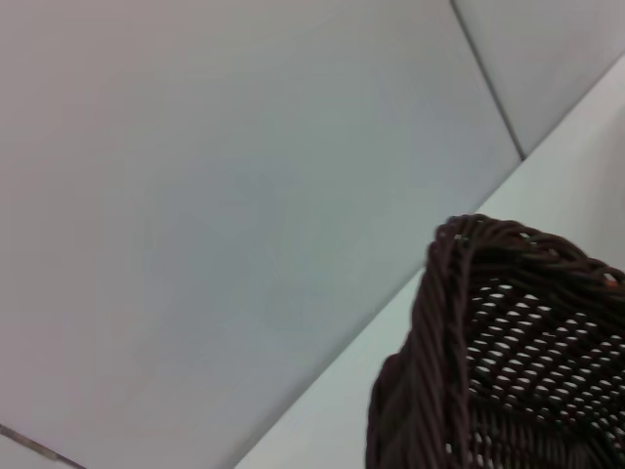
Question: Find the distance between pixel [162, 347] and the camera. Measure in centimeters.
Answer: 41.0 centimeters

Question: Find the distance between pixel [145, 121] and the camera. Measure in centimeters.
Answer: 35.6 centimeters

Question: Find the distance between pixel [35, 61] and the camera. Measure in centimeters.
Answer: 31.5 centimeters

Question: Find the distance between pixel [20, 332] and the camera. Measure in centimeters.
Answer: 35.1 centimeters

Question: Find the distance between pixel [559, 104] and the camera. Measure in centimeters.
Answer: 56.0 centimeters

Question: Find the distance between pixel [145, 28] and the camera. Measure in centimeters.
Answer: 34.1 centimeters

